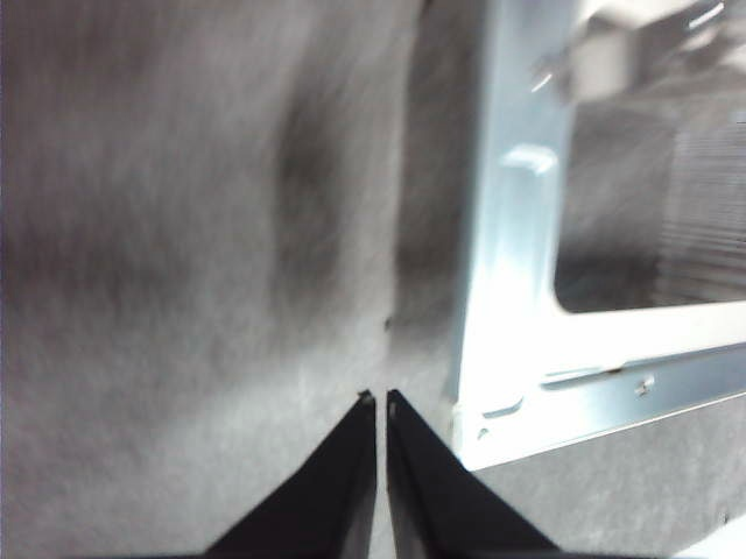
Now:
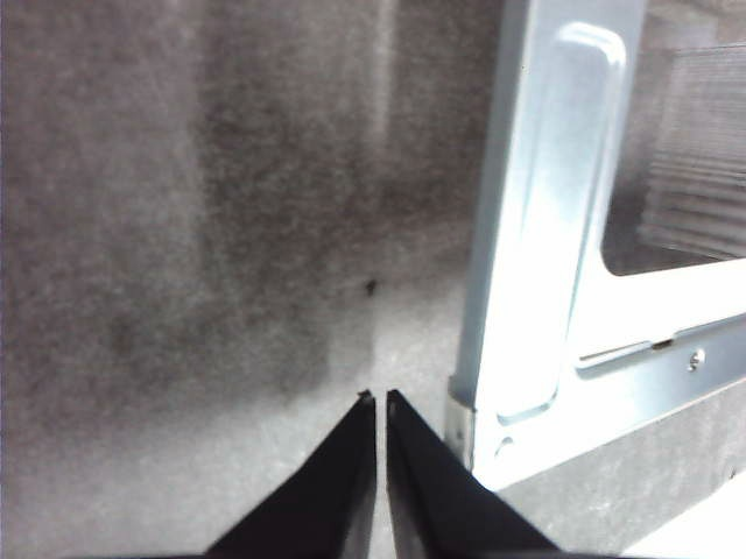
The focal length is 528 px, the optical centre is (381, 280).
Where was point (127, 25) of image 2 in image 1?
[236, 150]
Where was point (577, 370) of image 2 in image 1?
[541, 385]
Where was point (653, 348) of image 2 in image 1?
[605, 373]
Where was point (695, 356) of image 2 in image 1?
[642, 383]
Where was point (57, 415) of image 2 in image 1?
[171, 405]
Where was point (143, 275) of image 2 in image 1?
[233, 309]
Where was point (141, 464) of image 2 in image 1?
[221, 447]
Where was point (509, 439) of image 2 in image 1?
[487, 430]
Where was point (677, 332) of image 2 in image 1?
[626, 363]
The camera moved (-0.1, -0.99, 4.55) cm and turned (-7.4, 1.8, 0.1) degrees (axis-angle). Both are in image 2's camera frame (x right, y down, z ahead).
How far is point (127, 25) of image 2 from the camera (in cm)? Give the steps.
Same point in image 1: (236, 150)
Lens distortion: small
Corrected for the turn = (236, 150) rotated by (7.4, -1.8, -0.1) degrees = (211, 74)
Disparity in x = 211 - 127 = 84 px
Pixels from centre = 211 - 381 = -170 px
Depth = (focal length * move right - pixels from centre * move ahead) / disparity = (528 * (-0.1) - (-170) * 4.55) / 84 = (-52.8 - (-773.5)) / 84 = 720.7 / 84 = 8.6 cm
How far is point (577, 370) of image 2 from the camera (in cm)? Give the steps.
Same point in image 1: (541, 385)
Lens distortion: small
Corrected for the turn = (541, 385) rotated by (7.4, -1.8, -0.1) degrees = (521, 315)
Disparity in x = 521 - 577 = -56 px
Pixels from centre = 521 - 381 = 140 px
Depth = (focal length * move right - pixels from centre * move ahead) / disparity = (528 * (-0.1) - 140 * 4.55) / (-56) = (-52.8 - 637) / (-56) = -689.8 / (-56) = 12.3 cm
